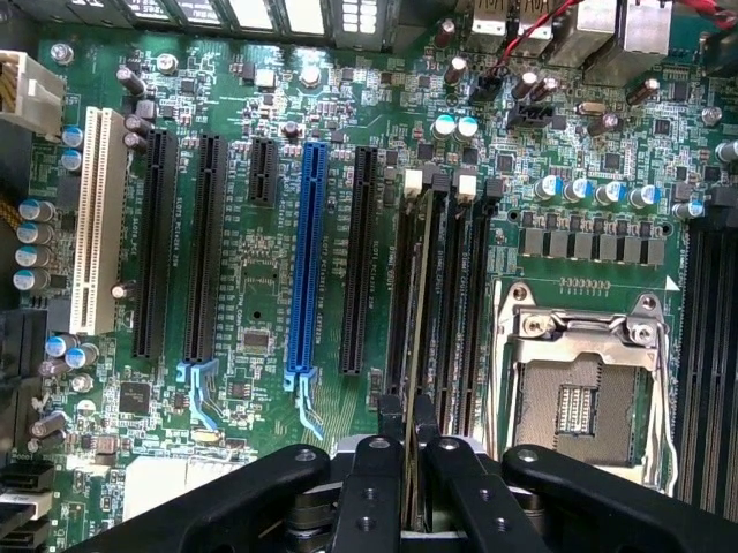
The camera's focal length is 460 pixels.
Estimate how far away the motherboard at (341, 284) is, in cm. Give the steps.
Real span: about 26.8 cm
Edge pixels: (22, 289), (684, 279)
Span in the image = sqrt((684 - 22)^2 + (289 - 279)^2) = 662 px
Distance = focal length * real span / span in the image = 460 * 26.8 / 662 = 18.6 cm
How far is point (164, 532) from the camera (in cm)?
7.3
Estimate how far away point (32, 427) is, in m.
0.170
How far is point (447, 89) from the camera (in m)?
0.187
